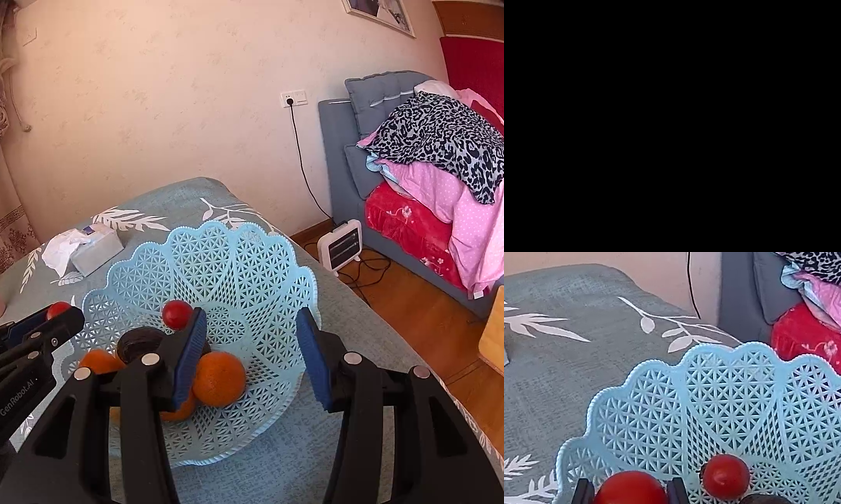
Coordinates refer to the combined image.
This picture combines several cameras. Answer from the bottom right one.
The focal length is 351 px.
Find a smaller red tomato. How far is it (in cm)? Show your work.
Location: (726, 477)
Endpoints: (725, 454), (725, 501)
Size in pixels = 501 − 454 = 47 px
Actual size ≈ 2.8 cm
Depth = focal length × actual size / size in pixels = 351 × 2.8 / 47 = 20.9 cm
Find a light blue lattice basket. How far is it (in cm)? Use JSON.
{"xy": [776, 410], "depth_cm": 23.2}
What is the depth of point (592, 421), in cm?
19.8
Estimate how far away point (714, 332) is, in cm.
37.2
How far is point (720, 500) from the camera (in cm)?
20.5
